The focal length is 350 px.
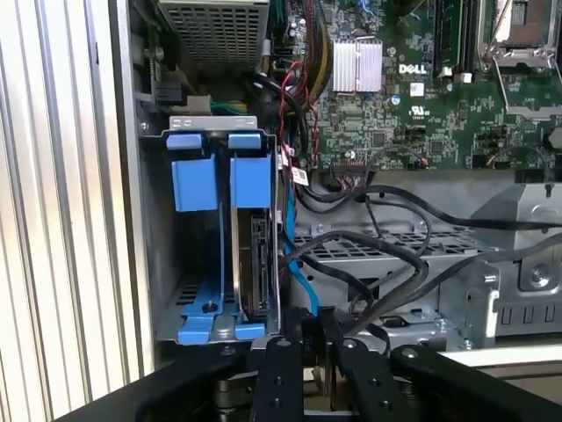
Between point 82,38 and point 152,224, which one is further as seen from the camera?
point 82,38

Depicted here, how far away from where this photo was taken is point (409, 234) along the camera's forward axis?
33.9 cm

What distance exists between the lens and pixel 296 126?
0.268 meters

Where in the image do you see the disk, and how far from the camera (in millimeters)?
(256, 265), 191 millimeters

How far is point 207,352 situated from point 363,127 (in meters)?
0.267

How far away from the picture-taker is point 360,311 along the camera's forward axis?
0.254m

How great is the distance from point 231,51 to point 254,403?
0.706 ft

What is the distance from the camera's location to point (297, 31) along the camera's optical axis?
0.975 feet

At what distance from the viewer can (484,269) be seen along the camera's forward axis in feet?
0.698

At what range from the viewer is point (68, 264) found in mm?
322

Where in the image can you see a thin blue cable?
[296,265]

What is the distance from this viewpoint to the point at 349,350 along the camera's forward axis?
0.108 metres

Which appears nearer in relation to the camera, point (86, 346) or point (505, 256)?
point (505, 256)

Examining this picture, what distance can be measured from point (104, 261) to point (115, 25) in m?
0.232

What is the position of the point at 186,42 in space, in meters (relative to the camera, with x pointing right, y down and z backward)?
(-0.057, -0.105, -0.210)

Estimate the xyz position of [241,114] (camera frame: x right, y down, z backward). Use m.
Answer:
(-0.028, -0.072, -0.250)

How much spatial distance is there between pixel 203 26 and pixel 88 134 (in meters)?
0.182

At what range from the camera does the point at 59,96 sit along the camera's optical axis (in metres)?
0.302

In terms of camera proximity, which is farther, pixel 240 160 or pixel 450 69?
pixel 450 69
